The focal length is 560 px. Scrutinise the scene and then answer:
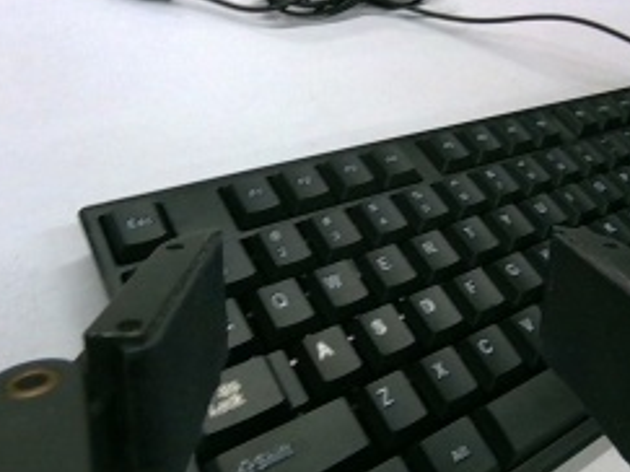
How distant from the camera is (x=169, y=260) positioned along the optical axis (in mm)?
95

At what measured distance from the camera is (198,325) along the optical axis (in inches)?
3.64

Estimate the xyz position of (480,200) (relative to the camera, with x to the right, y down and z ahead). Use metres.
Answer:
(0.062, -0.013, 0.207)

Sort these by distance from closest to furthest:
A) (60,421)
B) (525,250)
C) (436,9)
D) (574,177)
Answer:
(60,421) < (525,250) < (574,177) < (436,9)

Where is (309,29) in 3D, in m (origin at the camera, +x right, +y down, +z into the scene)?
(-0.002, -0.112, 0.304)

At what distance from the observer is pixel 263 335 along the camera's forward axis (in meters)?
0.159

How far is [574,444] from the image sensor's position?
0.515ft

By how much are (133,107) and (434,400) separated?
0.546 feet

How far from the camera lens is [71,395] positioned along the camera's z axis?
2.75 inches

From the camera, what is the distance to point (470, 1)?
14.60 inches

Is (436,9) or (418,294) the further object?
(436,9)

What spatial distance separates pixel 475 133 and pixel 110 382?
0.196 m

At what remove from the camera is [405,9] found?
0.335 m

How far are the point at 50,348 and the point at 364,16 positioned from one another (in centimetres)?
25.2

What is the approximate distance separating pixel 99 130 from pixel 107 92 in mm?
25

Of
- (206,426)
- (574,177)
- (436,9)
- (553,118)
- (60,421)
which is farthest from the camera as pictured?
(436,9)

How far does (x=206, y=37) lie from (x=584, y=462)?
0.243 meters

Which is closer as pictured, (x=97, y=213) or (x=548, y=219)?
(x=97, y=213)

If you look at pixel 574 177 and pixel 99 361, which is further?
pixel 574 177

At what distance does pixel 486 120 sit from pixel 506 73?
9.2cm

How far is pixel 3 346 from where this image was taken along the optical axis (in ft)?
0.526

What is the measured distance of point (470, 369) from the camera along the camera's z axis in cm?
16.7

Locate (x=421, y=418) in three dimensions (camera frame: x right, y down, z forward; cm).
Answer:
(2.8, 4.9, 14.9)
